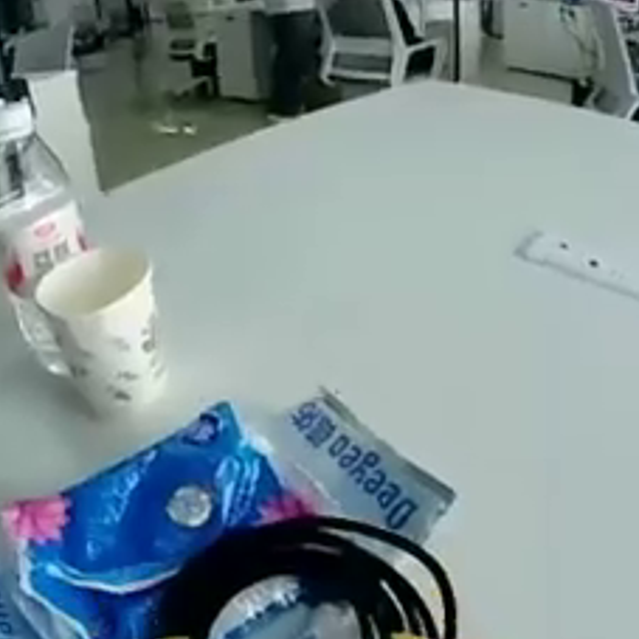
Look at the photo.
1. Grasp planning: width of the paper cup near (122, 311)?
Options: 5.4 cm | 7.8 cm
5.4 cm
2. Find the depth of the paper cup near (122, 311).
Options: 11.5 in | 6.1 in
11.5 in
